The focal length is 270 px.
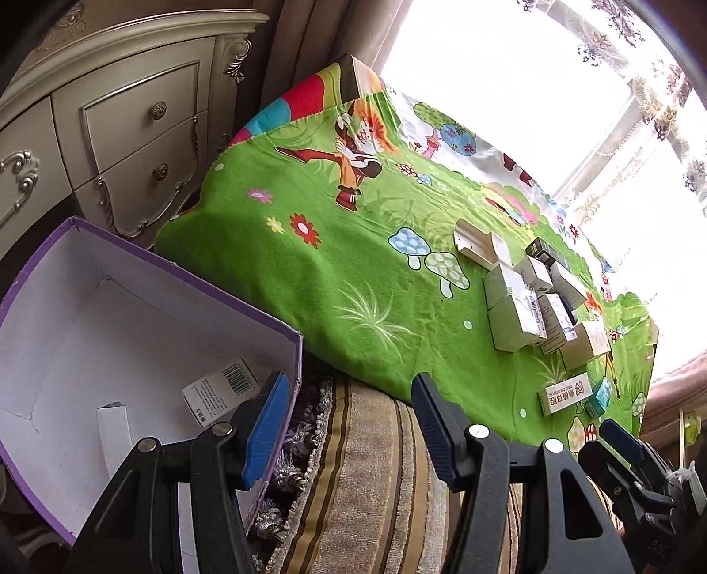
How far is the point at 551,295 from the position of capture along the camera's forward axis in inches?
10.77

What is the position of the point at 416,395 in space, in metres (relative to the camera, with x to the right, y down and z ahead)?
(0.029, 0.038, 0.107)

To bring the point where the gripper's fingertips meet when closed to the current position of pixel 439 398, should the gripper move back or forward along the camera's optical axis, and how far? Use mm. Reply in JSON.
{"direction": "back", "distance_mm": 37}

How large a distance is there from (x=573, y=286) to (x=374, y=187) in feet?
1.118

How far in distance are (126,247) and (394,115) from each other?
19.87 inches

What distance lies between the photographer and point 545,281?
0.937ft

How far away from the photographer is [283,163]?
246mm

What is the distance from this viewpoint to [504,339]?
237 millimetres

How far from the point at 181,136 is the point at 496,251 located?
0.508 metres

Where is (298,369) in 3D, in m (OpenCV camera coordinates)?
(-0.032, 0.042, 0.171)

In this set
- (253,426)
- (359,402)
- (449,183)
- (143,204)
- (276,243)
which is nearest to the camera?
(253,426)

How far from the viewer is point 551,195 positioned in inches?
22.52

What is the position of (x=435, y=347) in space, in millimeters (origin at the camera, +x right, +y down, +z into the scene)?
(74, 36, 224)

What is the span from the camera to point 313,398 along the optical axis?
199 mm

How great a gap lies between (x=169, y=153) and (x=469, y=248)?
0.473 m

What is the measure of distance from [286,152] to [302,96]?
9.1cm

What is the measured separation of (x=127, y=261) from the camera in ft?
0.635

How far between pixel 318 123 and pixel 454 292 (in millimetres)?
277

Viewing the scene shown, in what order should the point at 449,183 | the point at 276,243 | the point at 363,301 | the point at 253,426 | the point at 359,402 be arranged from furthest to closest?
the point at 449,183
the point at 363,301
the point at 276,243
the point at 359,402
the point at 253,426

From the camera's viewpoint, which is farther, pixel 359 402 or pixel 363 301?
pixel 363 301

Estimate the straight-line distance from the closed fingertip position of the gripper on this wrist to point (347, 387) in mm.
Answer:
73

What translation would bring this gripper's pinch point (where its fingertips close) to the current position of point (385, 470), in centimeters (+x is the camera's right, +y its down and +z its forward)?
(2.1, 5.7, 0.1)

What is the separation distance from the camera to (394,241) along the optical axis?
0.902 ft

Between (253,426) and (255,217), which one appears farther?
(255,217)

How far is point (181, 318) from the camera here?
0.765 ft

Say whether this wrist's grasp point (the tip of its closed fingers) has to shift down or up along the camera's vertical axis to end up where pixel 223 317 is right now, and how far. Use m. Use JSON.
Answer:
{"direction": "up", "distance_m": 0.025}
